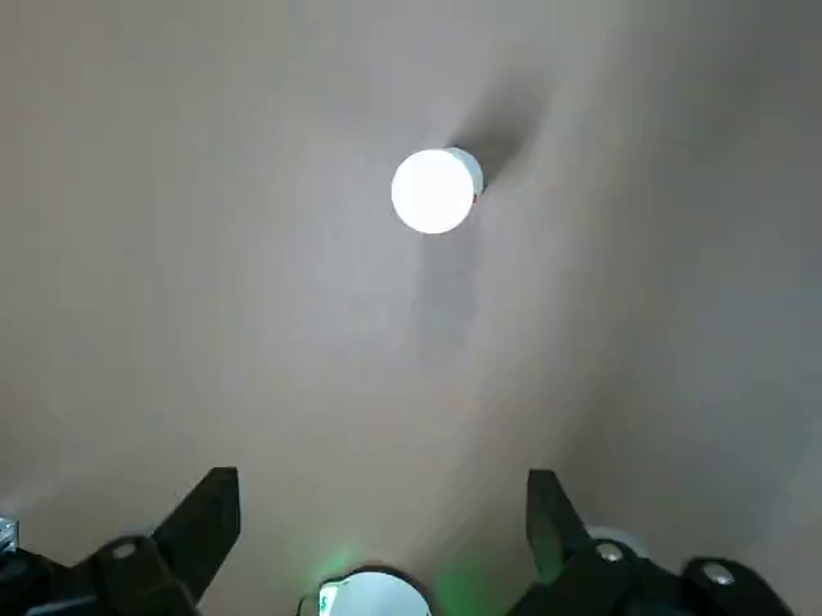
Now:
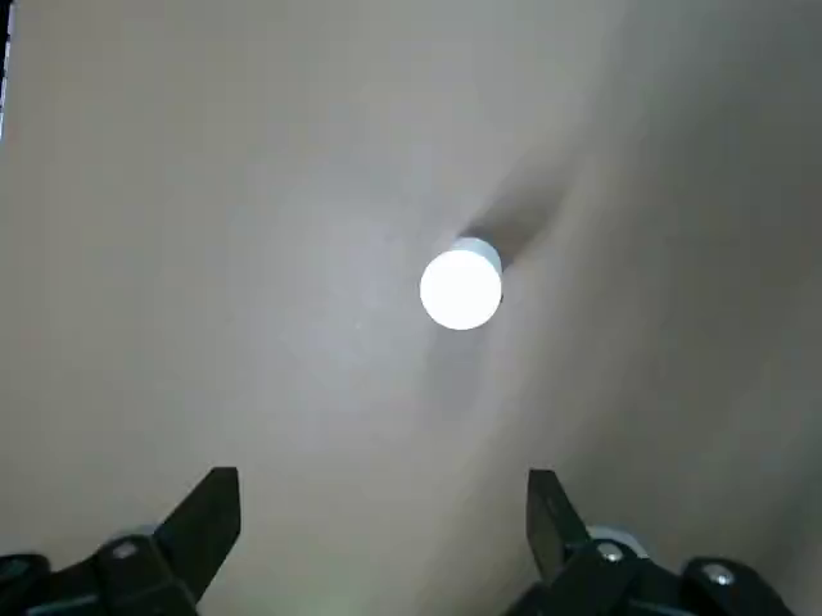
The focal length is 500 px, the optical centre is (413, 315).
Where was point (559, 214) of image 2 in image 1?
[541, 123]
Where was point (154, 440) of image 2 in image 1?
[160, 383]
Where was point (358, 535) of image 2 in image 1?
[362, 463]
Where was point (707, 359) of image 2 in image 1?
[699, 266]
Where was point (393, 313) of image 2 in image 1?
[379, 239]
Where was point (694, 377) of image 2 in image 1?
[686, 285]
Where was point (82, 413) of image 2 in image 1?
[89, 361]
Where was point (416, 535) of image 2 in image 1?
[418, 460]
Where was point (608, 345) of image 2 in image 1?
[597, 258]
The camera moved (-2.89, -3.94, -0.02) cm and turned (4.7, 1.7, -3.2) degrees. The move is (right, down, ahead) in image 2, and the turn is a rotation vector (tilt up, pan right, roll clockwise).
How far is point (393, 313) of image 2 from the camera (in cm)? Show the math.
Match in image 1: (379, 239)
Lens distortion: small
With the camera's turn undone = (379, 239) rotated by (-4.7, -1.7, 3.2) degrees = (368, 278)
Shift in y = 278 - 313 = -35 px
Pixels from centre = 278 - 315 = -37 px
Depth = (focal length × move down - pixels from centre × move ahead) / shift = (500 × (-3.94) - (-37) × (-0.02)) / (-35) = (-1970 - 0.74) / (-35) = -1970.74 / (-35) = 56.3 cm
